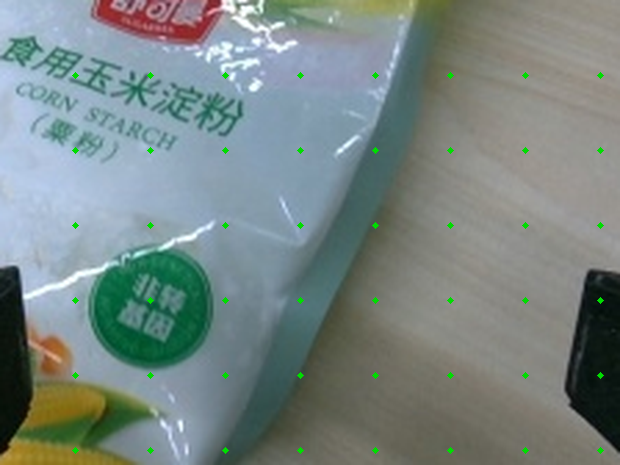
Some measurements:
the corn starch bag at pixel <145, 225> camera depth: 0.130 m
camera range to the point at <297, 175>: 0.138 m
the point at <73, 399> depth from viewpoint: 0.113 m
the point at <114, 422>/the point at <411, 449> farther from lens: the point at <411, 449>
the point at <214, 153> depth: 0.141 m
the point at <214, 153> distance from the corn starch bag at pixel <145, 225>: 0.025 m
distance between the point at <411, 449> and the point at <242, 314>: 0.057 m
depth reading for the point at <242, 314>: 0.127 m
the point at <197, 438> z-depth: 0.120 m
